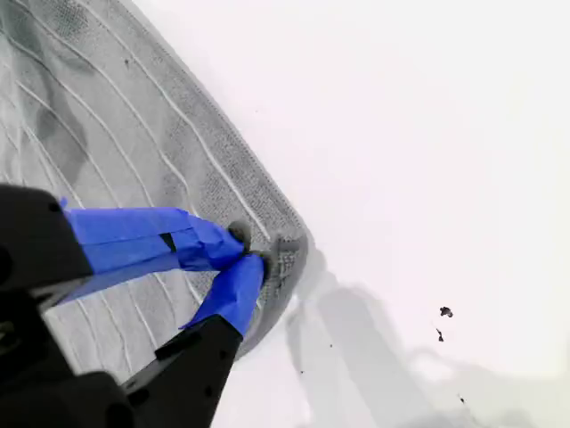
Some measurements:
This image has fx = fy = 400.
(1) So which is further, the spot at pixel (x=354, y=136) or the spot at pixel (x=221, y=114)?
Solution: spot at pixel (x=221, y=114)
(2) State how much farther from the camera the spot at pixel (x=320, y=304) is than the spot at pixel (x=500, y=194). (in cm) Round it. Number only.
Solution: 4
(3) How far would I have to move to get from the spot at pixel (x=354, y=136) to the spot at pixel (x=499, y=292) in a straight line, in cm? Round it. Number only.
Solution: 7
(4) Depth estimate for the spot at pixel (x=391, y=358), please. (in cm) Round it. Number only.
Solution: 14
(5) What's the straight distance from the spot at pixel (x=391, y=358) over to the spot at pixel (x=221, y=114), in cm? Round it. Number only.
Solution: 12
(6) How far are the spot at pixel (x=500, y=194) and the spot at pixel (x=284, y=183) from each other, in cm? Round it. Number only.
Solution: 8
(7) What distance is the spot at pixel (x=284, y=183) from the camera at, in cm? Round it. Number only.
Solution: 17
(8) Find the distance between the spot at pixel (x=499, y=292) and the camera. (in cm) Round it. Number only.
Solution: 12
